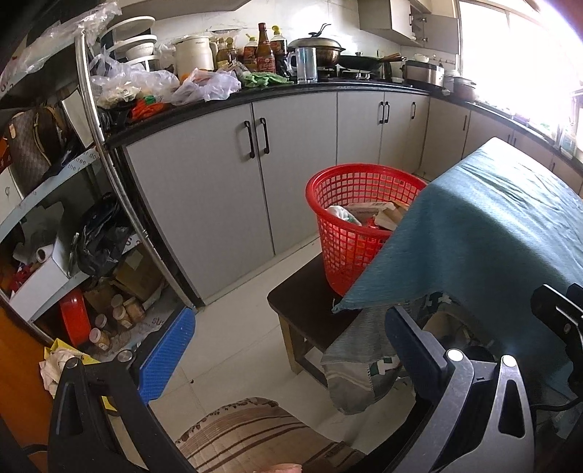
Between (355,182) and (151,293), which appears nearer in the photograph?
(355,182)

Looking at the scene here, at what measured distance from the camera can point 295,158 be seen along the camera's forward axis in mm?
808

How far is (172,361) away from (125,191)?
61.5 centimetres

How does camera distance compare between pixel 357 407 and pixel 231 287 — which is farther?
pixel 231 287

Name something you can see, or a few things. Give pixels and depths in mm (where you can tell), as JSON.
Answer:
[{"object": "shelf rack", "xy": [91, 108]}, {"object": "dark low stool", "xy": [310, 305], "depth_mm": 381}, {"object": "grey patterned rag", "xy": [355, 364], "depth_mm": 277}, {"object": "grey cabinet doors", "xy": [233, 174], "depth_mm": 684}, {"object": "red basket", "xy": [354, 229], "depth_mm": 242}]

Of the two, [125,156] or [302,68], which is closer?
[125,156]

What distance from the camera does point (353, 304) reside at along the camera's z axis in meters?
0.220

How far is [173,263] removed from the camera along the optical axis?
726 millimetres

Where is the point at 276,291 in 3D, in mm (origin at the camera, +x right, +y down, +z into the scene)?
(-25, 91, 409)

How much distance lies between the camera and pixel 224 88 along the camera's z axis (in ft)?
1.586

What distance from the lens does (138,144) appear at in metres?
0.439

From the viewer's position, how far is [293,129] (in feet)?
2.382

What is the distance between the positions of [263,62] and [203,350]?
1177 mm

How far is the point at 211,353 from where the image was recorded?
770 mm

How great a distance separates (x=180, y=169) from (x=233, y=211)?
0.831 feet

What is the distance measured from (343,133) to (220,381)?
44.71 inches

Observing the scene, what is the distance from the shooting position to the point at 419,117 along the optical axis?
1.249 metres

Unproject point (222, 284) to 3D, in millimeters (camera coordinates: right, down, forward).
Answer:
(-290, 180, 916)
